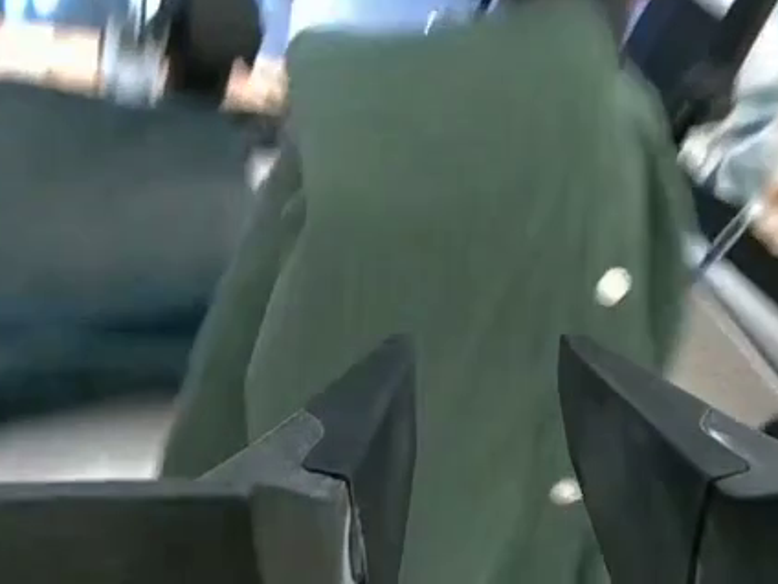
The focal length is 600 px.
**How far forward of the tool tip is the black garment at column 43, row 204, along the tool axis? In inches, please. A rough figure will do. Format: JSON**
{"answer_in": 11}

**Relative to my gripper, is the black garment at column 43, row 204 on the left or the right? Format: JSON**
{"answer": "left"}

